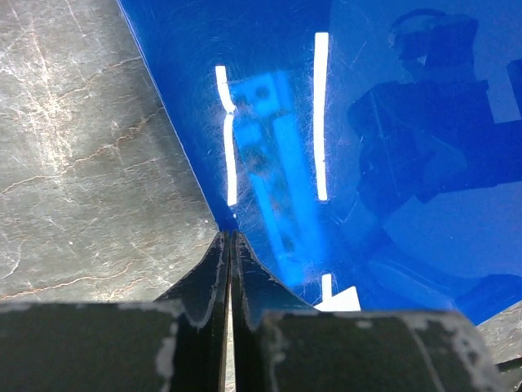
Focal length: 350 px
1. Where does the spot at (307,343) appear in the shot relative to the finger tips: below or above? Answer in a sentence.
The spot at (307,343) appears below the finger tips in the shot.
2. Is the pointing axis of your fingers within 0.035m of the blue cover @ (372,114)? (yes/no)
no
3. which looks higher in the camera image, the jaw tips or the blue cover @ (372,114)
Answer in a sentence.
In the camera image, the blue cover @ (372,114) appears higher than the jaw tips.
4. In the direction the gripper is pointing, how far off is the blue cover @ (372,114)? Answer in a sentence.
Ignoring sideways offset, the blue cover @ (372,114) is ahead of the fingertips along the gripper's axis by 4.7cm.
